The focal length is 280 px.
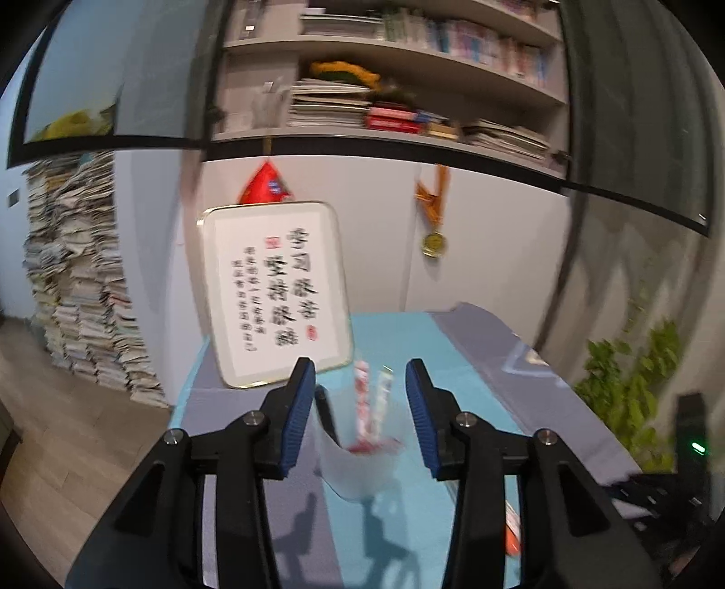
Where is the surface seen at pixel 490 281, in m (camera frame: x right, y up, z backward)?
(0.366, 0.041, -0.750)

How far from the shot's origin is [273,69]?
0.517 metres

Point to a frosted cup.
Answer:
(363,467)

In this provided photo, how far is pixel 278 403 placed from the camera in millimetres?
85

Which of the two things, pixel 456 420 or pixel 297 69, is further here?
pixel 297 69

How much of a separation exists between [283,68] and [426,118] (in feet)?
1.305

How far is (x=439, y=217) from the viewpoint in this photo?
2.100ft

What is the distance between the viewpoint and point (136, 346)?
728 mm

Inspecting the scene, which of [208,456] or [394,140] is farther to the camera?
[394,140]

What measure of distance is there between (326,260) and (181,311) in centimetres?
49.0

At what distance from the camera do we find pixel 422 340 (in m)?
0.475

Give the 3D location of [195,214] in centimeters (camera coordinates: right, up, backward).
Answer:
(-41.0, 19.9, -56.8)

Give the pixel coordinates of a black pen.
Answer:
[327,417]

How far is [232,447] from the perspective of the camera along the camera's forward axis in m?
0.061

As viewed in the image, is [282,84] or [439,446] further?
[282,84]

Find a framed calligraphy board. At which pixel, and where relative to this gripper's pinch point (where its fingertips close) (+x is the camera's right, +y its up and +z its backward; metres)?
[277, 295], offset (-0.115, 0.035, -0.227)

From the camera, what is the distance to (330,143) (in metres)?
0.573

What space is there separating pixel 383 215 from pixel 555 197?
0.547 meters

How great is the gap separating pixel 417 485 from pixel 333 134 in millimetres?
664

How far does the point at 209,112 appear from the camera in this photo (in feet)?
1.566
